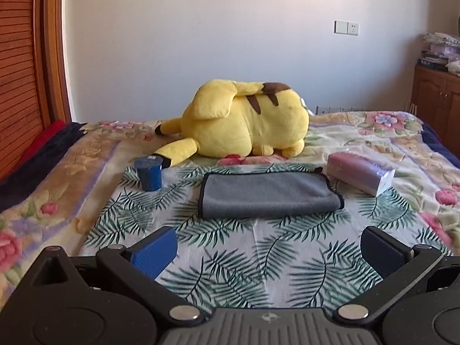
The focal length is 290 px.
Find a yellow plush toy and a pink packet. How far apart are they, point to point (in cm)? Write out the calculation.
Yellow plush toy: at (245, 123), depth ≈ 79.9 cm
Pink packet: at (360, 173), depth ≈ 63.2 cm
Offset in the image plane ≈ 30.7 cm
Depth offset = 79.9 - 63.2 = 16.7 cm
Total distance = √(offset in the image plane² + depth offset²) = √(30.7² + 16.7²) = 34.9 cm
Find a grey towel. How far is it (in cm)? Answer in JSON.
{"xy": [268, 194], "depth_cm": 59.5}
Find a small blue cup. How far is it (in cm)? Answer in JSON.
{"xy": [148, 173], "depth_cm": 57.7}
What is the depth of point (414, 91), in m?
1.856
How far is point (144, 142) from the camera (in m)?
0.868
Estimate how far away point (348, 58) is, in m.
1.741
